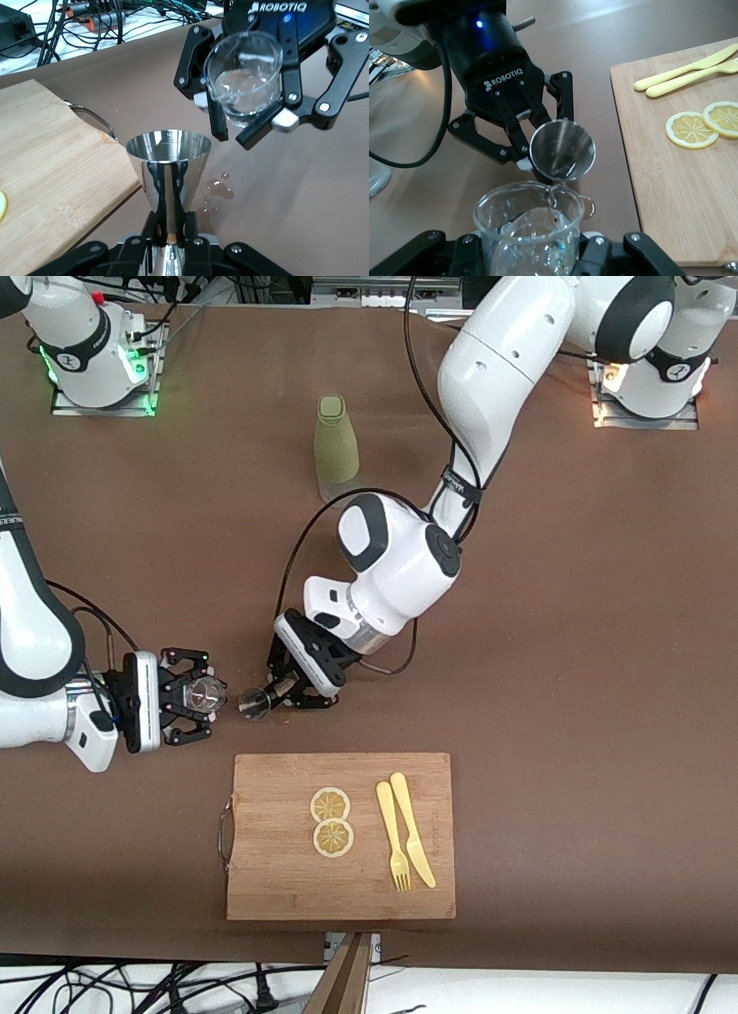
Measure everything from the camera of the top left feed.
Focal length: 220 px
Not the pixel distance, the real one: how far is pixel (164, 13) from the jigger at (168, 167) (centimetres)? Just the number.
70.1
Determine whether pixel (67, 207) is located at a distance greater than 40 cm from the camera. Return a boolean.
False
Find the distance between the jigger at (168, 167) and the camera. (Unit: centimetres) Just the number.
10.6
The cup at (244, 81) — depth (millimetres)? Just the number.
148
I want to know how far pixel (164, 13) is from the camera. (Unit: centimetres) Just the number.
67.8
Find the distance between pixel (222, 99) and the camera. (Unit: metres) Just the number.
0.147
